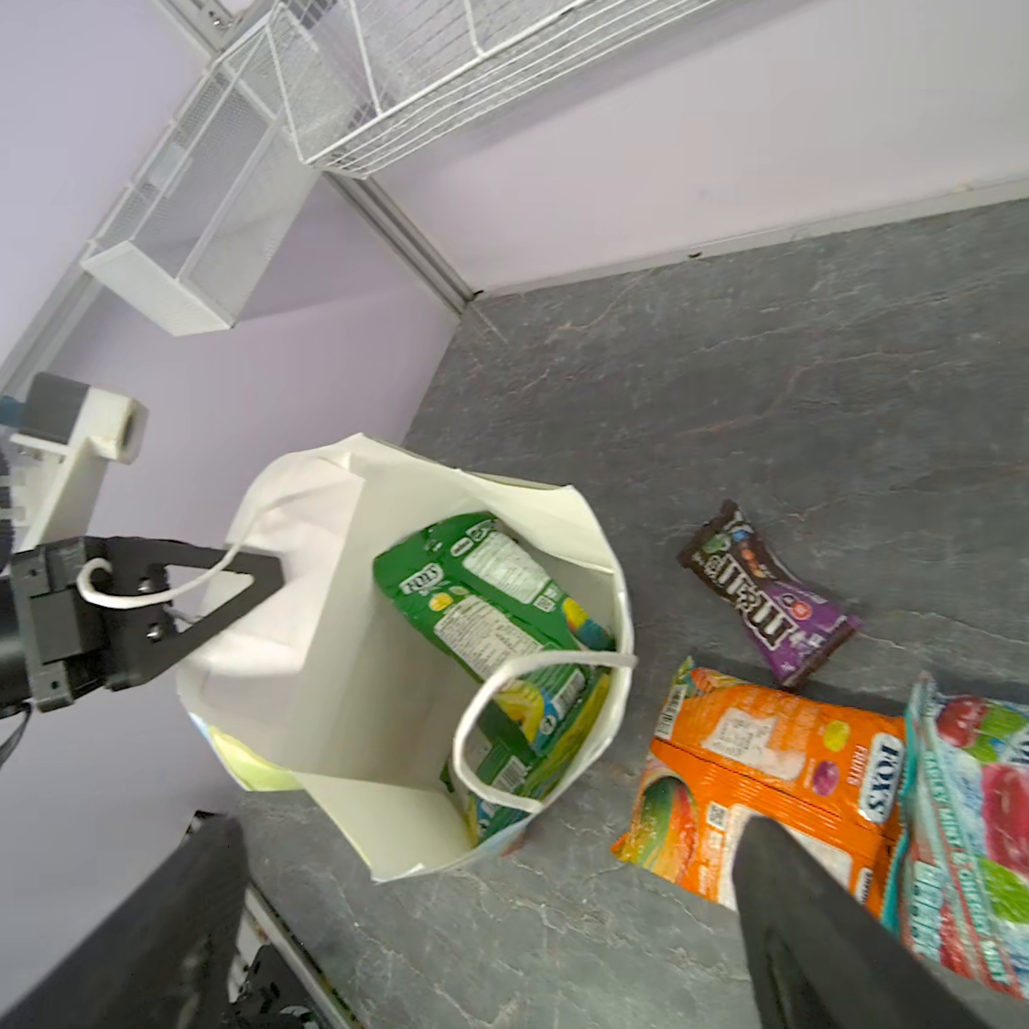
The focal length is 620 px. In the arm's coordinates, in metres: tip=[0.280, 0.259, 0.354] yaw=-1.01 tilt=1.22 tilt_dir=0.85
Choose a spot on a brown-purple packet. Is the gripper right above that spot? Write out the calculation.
Brown-purple packet: pixel (798, 625)
Going straight down, the gripper lands at: (907, 967)
Error right in the picture ≈ 0.004 m
Error up in the picture ≈ 0.164 m
Picture right, in the arm's axes = (cos(yaw), sin(yaw)) = (cos(-1.01), sin(-1.01)) = (0.532, -0.847)
Picture up, in the arm's axes = (-sin(yaw), cos(yaw)) = (0.847, 0.532)
Move = error right · picture right + error up · picture up = 0.004 · (0.532, -0.847) + 0.164 · (0.847, 0.532) = (0.141, 0.084) m
New position = tip + move = (0.280, 0.259) + (0.141, 0.084) = (0.421, 0.343) m
Length of the move = √(0.141² + 0.084²) = 0.164 m
Lined up (within 0.02 m)? 0.164 ≥ 0.02, so no
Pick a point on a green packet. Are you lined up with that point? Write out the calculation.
Green packet: pixel (462, 579)
Going straight down, the gripper lands at: (907, 967)
Error right in the picture ≈ -0.125 m
Error up in the picture ≈ 0.158 m
Picture right, in the arm's axes = (cos(yaw), sin(yaw)) = (cos(-1.01), sin(-1.01)) = (0.532, -0.847)
Picture up, in the arm's axes = (-sin(yaw), cos(yaw)) = (0.847, 0.532)
Move = error right · picture right + error up · picture up = -0.125 · (0.532, -0.847) + 0.158 · (0.847, 0.532) = (0.067, 0.190) m
New position = tip + move = (0.280, 0.259) + (0.067, 0.190) = (0.347, 0.449) m
Length of the move = √(0.067² + 0.190²) = 0.201 m
Lined up (within 0.02 m)? 0.201 ≥ 0.02, so no
